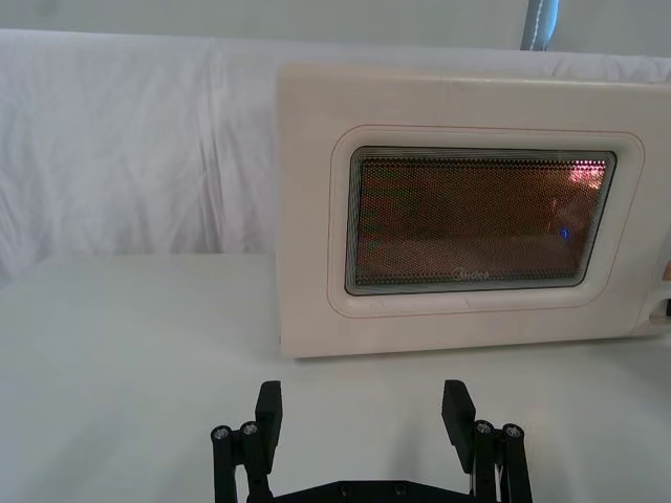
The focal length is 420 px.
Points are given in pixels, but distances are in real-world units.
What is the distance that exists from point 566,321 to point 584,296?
0.097 ft

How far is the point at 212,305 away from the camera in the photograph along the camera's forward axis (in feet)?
1.615

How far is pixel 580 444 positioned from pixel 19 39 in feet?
2.669

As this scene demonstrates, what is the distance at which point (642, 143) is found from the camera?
337 mm

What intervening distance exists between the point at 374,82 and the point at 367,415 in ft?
0.825

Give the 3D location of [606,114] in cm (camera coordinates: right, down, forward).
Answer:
(20.9, -10.7, 32.1)

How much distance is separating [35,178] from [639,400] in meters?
0.818

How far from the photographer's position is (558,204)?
0.358 metres

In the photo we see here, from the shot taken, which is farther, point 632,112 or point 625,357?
point 625,357

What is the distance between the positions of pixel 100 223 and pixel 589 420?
0.704 meters

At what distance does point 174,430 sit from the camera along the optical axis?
1.033 ft

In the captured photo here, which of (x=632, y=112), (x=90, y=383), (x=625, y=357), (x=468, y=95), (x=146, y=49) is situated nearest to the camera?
(x=468, y=95)

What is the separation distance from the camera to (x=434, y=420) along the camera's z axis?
1.071 feet

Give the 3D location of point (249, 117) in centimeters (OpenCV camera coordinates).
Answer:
(-13.7, -20.7, 63.7)

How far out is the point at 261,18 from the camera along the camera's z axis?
2.595ft

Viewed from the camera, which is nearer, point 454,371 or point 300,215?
point 300,215

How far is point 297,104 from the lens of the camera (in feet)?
0.920

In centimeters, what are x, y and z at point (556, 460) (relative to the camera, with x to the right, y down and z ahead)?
(15.5, 14.9, 29.4)

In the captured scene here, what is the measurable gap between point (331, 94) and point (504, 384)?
0.284 meters

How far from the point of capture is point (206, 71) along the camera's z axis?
0.607m

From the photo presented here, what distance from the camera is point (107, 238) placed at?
680mm

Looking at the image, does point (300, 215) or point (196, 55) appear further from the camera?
point (196, 55)

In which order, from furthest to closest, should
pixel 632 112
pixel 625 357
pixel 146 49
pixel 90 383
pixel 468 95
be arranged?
pixel 146 49, pixel 625 357, pixel 90 383, pixel 632 112, pixel 468 95
